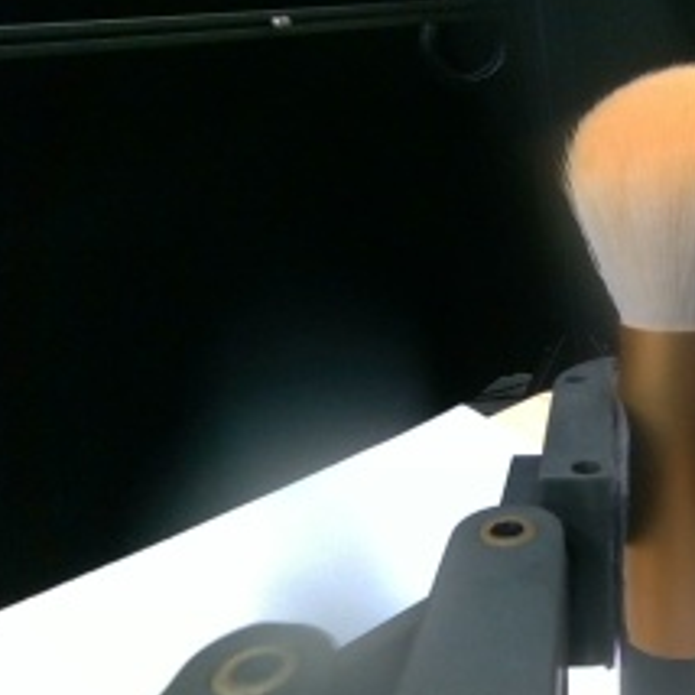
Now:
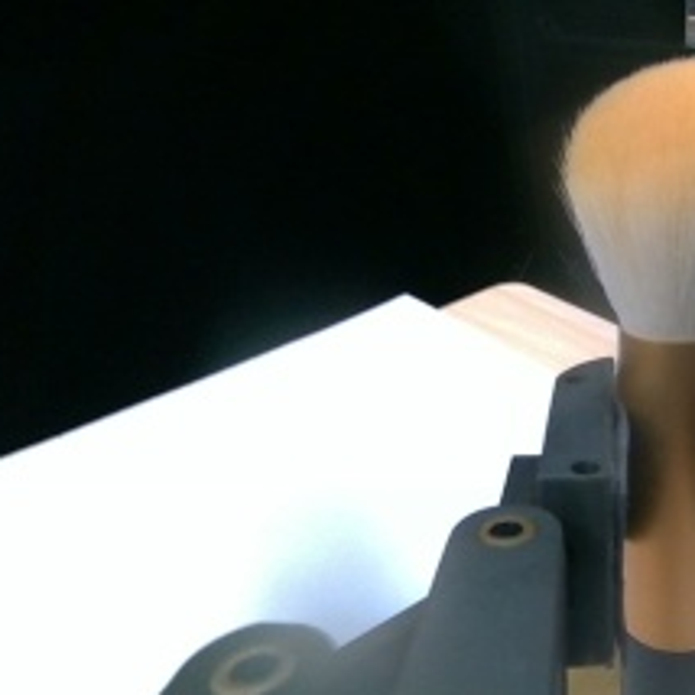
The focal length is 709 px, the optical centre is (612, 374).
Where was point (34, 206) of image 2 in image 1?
[125, 311]
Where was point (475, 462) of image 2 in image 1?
hidden
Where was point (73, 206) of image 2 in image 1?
[158, 310]
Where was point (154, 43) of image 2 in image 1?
[236, 167]
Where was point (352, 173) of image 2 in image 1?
[402, 272]
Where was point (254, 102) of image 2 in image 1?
[319, 212]
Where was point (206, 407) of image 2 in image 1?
[294, 514]
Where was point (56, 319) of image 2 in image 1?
[136, 411]
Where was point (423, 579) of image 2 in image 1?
hidden
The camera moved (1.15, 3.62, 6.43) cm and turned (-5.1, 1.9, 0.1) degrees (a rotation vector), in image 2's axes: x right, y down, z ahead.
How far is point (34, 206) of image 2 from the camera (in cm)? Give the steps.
In image 1: (125, 311)
Lens distortion: too large to triangulate
Depth ≈ 82.2 cm
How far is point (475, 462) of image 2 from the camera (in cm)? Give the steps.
In image 1: hidden, so can't triangulate
Depth ≈ 38.5 cm
